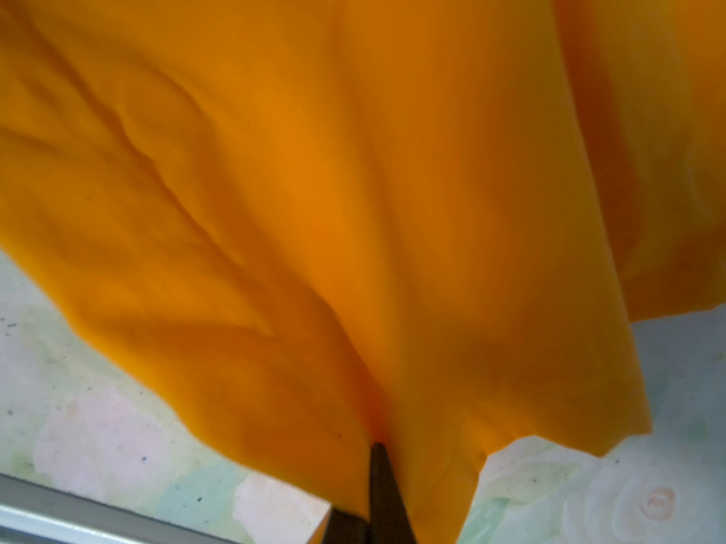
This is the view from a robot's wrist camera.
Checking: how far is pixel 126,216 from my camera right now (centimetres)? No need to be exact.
10cm

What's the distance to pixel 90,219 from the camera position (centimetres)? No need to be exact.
10cm

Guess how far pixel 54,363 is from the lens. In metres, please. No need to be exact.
0.11m

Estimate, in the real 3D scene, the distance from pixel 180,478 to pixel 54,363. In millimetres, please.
64mm

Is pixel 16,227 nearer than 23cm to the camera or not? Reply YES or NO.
YES

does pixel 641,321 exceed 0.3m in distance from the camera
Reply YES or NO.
NO

